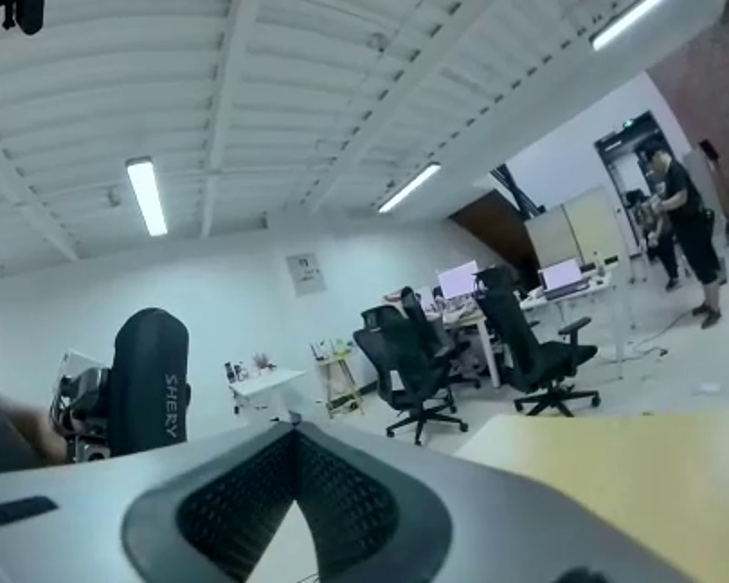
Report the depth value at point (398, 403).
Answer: approximately 2026mm
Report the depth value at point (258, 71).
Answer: approximately 1494mm
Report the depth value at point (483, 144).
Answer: approximately 3649mm
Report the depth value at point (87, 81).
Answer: approximately 836mm
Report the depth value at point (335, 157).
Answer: approximately 2982mm
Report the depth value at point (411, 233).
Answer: approximately 5026mm
